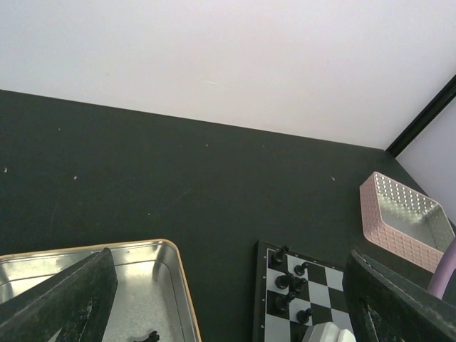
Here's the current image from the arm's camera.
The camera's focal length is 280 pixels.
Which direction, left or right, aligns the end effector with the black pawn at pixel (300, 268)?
right

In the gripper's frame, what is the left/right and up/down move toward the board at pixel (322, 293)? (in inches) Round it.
5 in to the right, 10 in down

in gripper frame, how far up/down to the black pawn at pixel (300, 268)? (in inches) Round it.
9 in down

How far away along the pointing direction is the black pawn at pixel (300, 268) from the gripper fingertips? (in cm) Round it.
~23 cm

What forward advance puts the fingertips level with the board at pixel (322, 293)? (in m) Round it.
~0.21 m

